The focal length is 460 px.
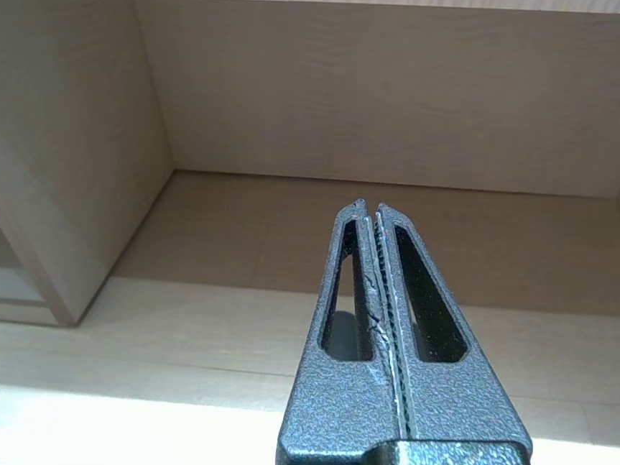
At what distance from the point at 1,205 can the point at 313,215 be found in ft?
2.039

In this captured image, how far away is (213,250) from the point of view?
104.9cm

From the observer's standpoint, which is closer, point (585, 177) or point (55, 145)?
point (55, 145)

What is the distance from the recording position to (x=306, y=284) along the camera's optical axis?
3.169 feet

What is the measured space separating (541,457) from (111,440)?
0.667 metres

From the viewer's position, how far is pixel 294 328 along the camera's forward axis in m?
0.889

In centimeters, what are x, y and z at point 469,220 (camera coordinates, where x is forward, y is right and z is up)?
(108.1, 37.9, 3.0)

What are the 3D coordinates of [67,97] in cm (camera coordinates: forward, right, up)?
(82.3, -41.8, 23.3)

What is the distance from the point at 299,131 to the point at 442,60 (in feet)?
1.223

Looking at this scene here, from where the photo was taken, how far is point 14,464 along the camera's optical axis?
2.387 feet

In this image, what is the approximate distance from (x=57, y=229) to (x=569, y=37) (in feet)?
3.389

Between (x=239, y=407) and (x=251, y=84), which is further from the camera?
(x=251, y=84)

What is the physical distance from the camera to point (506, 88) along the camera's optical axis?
3.229ft

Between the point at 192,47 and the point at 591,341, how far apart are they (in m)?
1.022

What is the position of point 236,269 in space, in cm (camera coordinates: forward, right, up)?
(100.6, -15.6, -7.8)

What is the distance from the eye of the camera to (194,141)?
1216mm

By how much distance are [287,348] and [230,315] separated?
0.139 metres

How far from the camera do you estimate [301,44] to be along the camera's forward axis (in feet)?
3.294

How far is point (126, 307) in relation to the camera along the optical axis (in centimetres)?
94.4

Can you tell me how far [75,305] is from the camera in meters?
0.892
